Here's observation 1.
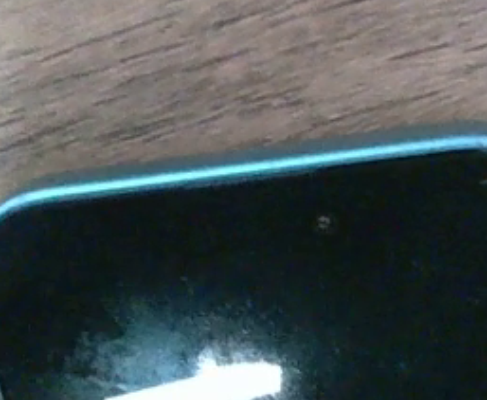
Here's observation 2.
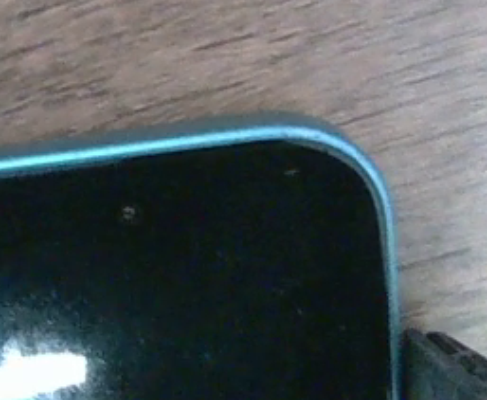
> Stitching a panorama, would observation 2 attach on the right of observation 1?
yes
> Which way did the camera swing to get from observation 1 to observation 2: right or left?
right
